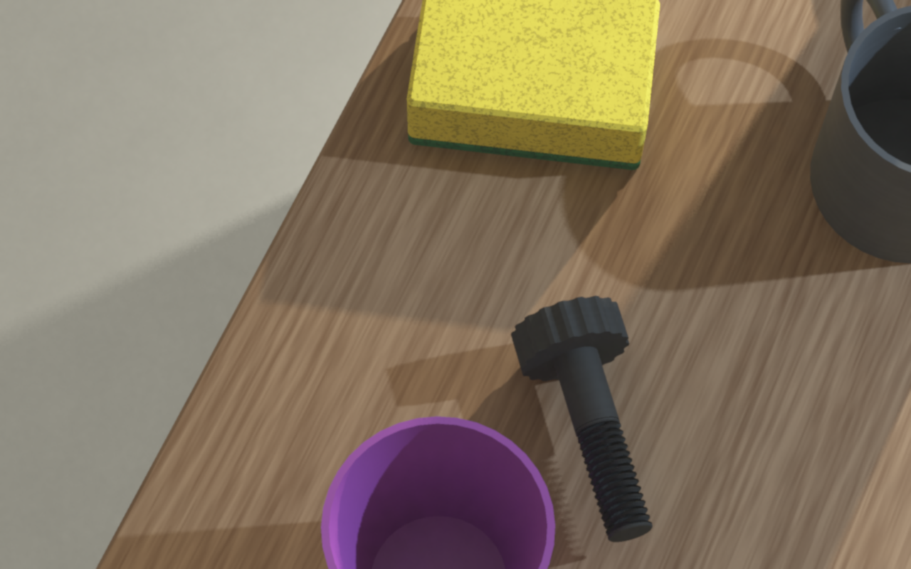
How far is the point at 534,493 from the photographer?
818 mm

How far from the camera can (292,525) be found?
0.89 m

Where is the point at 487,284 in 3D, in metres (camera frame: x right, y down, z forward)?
(0.014, 0.000, 0.935)

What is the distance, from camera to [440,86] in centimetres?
93.0

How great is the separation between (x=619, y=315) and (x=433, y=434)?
0.11 m

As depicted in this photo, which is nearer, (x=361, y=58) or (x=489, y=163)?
(x=489, y=163)

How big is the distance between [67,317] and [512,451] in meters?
1.12

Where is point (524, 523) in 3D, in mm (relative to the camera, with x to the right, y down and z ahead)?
(28, 96, 839)

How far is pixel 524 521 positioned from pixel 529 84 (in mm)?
205

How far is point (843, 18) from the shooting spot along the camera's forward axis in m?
0.95

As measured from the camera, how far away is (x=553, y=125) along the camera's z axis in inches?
36.54

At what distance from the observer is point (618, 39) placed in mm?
941

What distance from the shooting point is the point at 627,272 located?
937 mm

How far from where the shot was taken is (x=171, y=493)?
894 mm

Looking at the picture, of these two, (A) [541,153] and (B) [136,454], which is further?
(B) [136,454]

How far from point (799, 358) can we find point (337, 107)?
3.578ft

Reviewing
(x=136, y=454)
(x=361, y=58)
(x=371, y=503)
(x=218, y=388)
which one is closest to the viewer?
(x=371, y=503)
